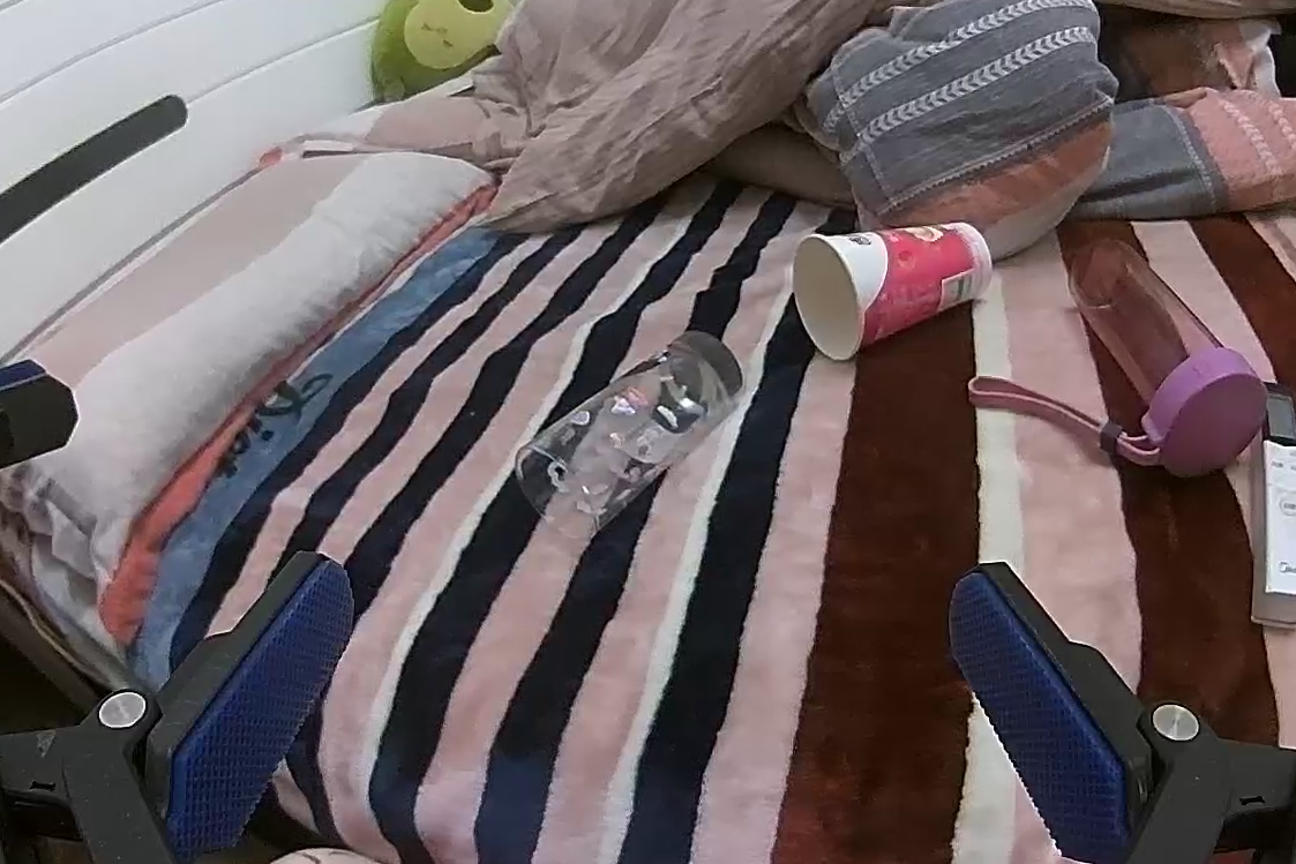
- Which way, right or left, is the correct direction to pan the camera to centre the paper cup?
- Right.
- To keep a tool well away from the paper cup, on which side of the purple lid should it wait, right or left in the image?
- Right.
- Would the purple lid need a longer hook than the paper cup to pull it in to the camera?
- No.
